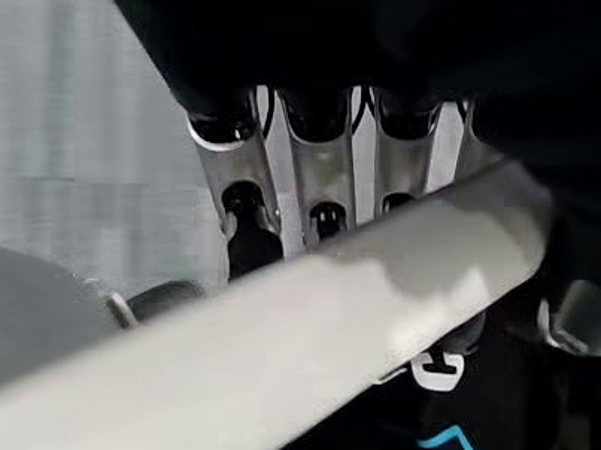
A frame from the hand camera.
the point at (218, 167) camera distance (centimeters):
13
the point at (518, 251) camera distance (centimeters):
9
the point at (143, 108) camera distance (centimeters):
73
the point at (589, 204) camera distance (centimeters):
6
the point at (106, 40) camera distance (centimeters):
73
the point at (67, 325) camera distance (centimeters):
7
